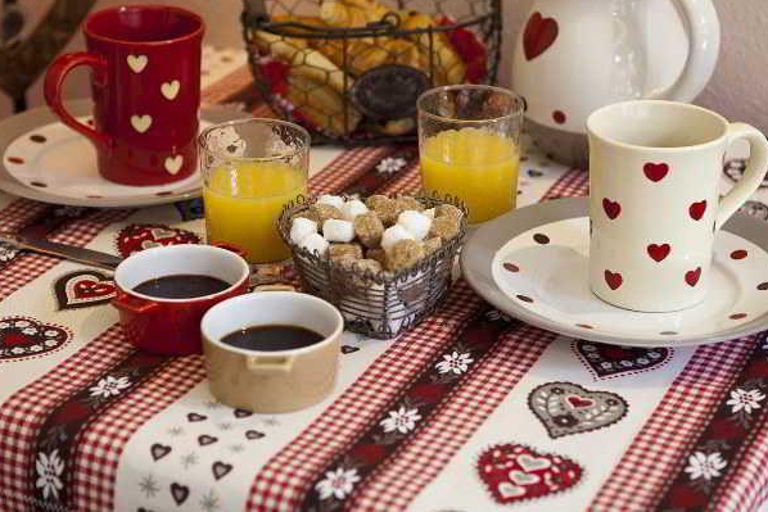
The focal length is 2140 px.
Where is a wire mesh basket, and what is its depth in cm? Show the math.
Pixel: (366, 48)
Opposite edges: (248, 55), (500, 37)
Apparent size = sqrt((500 - 248)^2 + (55 - 37)^2) = 253 px
Real size: about 18.0 cm
Depth = focal length * real size / apparent size = 2140 * 18.0 / 253 = 152.3 cm
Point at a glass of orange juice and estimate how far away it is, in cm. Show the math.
Pixel: (252, 182)
Opposite edges: (248, 258), (260, 118)
Apparent size = sqrt((260 - 248)^2 + (258 - 118)^2) = 141 px
Real size: about 8.9 cm
Depth = focal length * real size / apparent size = 2140 * 8.9 / 141 = 135.1 cm
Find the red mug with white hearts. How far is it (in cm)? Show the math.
Pixel: (138, 91)
Opposite edges: (134, 5), (143, 185)
Apparent size = sqrt((143 - 134)^2 + (185 - 5)^2) = 180 px
Real size: about 12.0 cm
Depth = focal length * real size / apparent size = 2140 * 12.0 / 180 = 142.7 cm
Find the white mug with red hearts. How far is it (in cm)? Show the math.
Pixel: (662, 200)
Opposite edges: (633, 308), (682, 105)
Apparent size = sqrt((682 - 633)^2 + (308 - 105)^2) = 209 px
Real size: about 12.2 cm
Depth = focal length * real size / apparent size = 2140 * 12.2 / 209 = 124.9 cm
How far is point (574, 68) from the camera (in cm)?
144.7
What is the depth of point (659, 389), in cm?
120.6
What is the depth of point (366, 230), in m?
1.260
